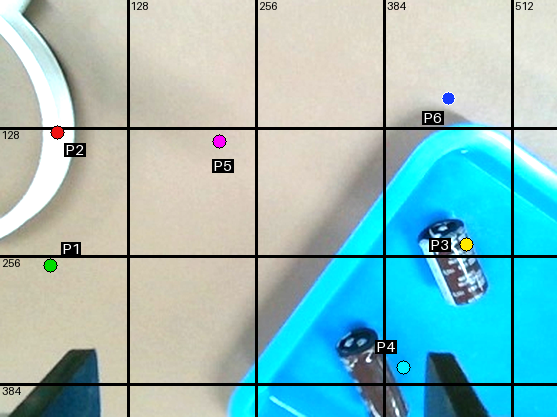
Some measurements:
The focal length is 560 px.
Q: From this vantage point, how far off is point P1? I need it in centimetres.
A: 38.4 cm.
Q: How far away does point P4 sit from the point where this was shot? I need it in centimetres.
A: 39.2 cm.
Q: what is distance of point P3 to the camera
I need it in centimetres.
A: 33.2 cm.
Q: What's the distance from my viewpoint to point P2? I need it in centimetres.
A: 33.1 cm.
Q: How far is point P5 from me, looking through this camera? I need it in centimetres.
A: 35.1 cm.
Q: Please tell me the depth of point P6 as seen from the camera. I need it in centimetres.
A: 33.4 cm.
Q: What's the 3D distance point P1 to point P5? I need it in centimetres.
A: 14.7 cm.
